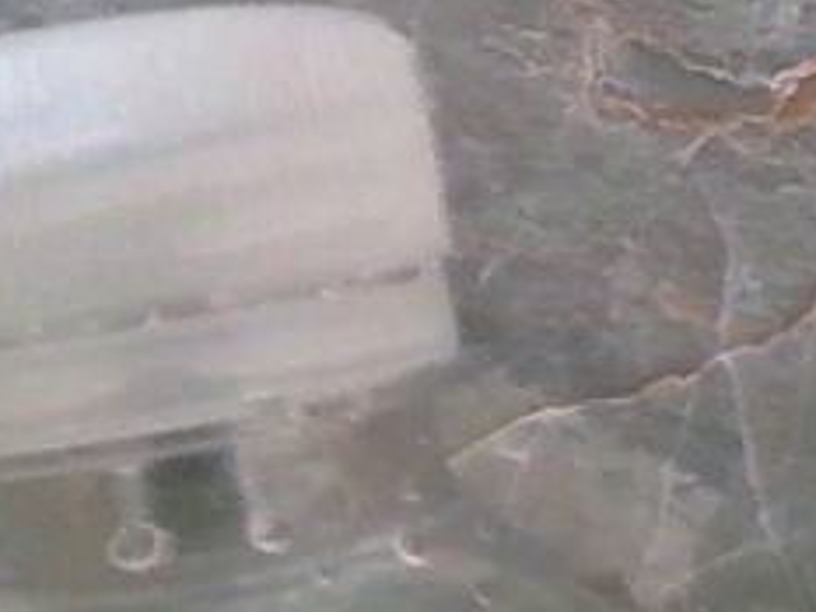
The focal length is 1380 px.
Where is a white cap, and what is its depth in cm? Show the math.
Location: (127, 229)
Opposite edges: (100, 23), (167, 430)
Size in pixels = sqrt((167 - 100)**2 + (430 - 23)**2) = 412 px
True size ~ 2.4 cm
Distance from the camera = focal length * true size / size in pixels = 1380 * 2.4 / 412 = 8.0 cm
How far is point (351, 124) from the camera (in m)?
0.085
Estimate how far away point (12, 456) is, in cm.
8.3
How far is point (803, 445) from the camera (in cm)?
11.2
